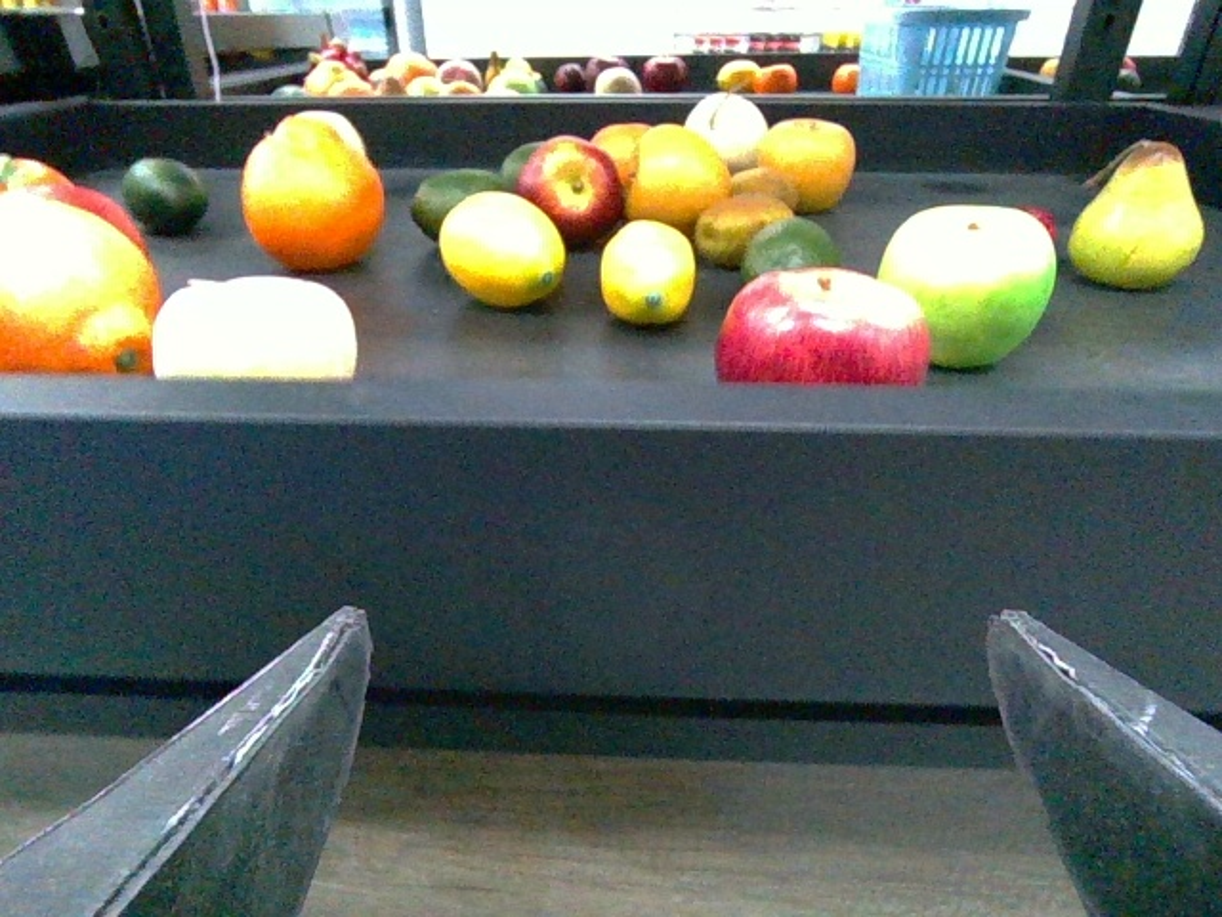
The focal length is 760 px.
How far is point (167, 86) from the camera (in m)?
0.87
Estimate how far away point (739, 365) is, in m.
0.30
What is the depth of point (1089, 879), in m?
0.08
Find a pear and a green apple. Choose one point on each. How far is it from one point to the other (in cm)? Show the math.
Pear: pixel (1144, 218), depth ≈ 47.4 cm
Green apple: pixel (969, 285), depth ≈ 34.9 cm
Gap across the image ≈ 18.6 cm
Depth gap = 47.4 − 34.9 = 12.5 cm
Total distance = √(gap across the image² + depth gap²) = √(18.6² + 12.5²) = 22.4 cm
